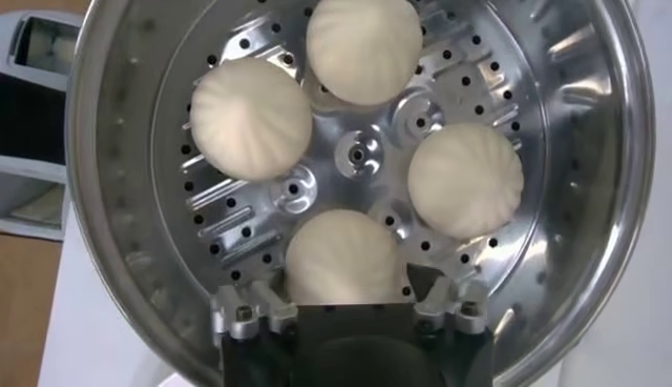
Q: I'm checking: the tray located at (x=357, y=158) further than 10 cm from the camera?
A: yes
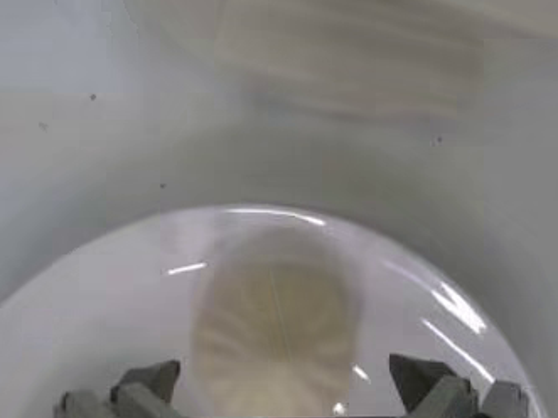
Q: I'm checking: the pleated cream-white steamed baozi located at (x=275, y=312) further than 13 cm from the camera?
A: yes
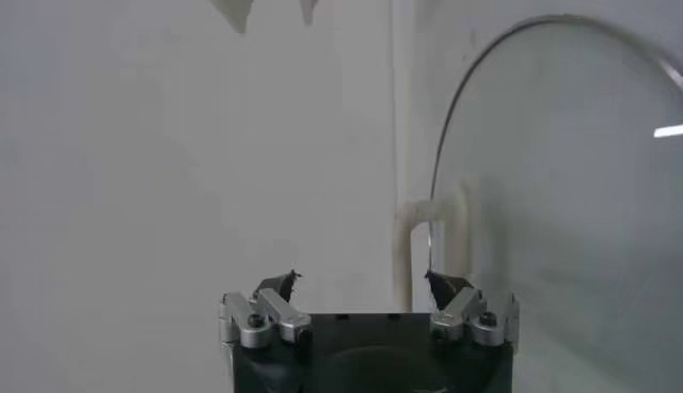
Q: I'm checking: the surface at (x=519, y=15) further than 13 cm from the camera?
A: yes
